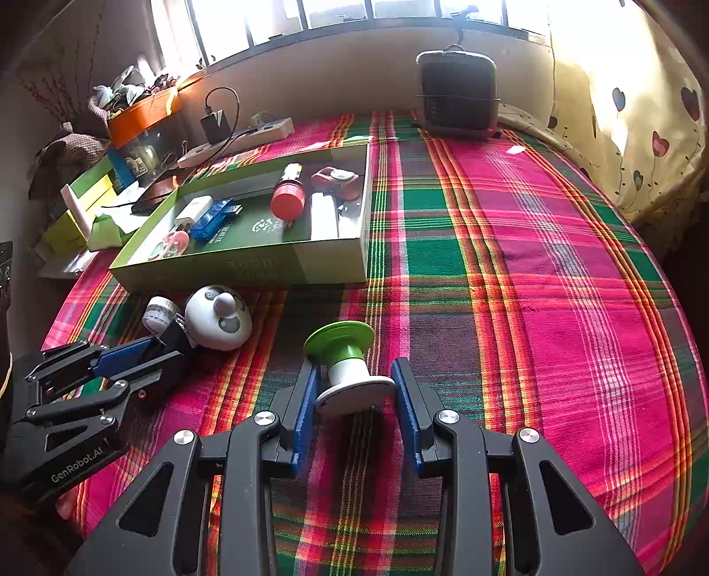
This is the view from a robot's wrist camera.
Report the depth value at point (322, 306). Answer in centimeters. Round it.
~16cm.
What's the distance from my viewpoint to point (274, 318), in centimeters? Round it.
~16cm.
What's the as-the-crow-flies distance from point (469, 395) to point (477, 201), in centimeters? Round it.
~17cm.
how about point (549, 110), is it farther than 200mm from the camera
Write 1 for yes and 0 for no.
1
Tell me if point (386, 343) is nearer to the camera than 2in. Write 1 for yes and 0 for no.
0
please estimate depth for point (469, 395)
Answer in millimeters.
~114mm.
